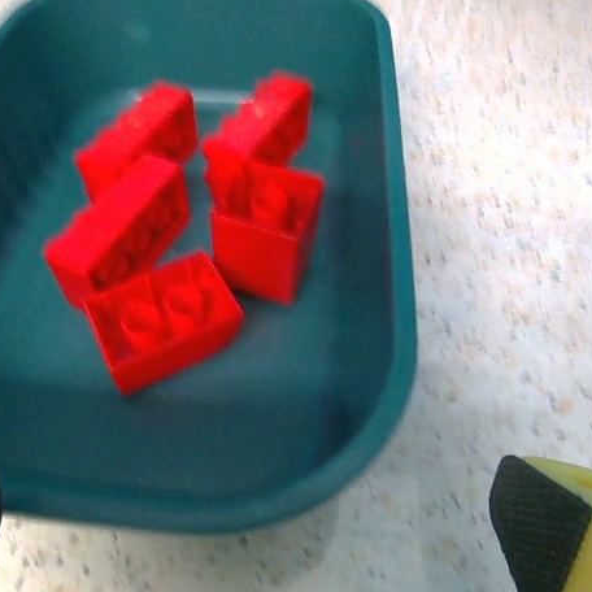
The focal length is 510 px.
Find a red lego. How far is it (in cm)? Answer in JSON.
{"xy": [170, 317], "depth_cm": 16.8}
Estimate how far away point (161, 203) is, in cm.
19.1
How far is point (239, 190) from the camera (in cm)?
18.5
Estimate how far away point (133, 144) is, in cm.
20.6
